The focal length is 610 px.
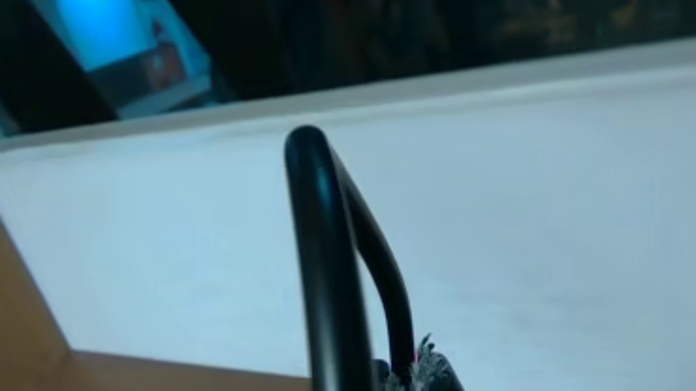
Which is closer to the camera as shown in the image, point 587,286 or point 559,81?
point 559,81

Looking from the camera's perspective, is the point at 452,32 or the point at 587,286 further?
the point at 452,32

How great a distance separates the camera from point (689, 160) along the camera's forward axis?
48.5cm

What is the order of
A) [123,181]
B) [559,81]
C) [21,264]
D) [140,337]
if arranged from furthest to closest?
[21,264] > [140,337] > [123,181] > [559,81]

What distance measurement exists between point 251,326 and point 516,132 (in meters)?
0.464

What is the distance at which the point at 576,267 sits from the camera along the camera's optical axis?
0.571m

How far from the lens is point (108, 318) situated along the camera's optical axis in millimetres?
994

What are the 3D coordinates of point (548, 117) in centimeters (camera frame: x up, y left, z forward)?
(6.9, -17.7, 52.8)

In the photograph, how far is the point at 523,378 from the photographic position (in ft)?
2.140

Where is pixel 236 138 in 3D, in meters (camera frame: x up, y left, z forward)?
(0.065, 0.126, 0.708)

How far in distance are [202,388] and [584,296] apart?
1.855ft

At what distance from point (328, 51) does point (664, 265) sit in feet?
1.424

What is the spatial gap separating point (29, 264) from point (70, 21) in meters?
0.410

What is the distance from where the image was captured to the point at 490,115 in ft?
1.816

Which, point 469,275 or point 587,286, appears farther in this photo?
point 469,275

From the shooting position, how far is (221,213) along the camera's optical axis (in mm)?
771

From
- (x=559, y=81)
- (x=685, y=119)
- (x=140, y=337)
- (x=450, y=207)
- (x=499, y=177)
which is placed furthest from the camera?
(x=140, y=337)

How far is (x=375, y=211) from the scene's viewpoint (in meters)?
0.655

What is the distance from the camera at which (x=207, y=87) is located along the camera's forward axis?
2.735ft

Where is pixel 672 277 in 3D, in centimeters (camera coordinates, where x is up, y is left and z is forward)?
(-7.4, -29.3, 52.9)

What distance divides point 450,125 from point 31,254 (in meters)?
0.775

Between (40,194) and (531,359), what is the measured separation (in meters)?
0.738

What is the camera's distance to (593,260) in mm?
559
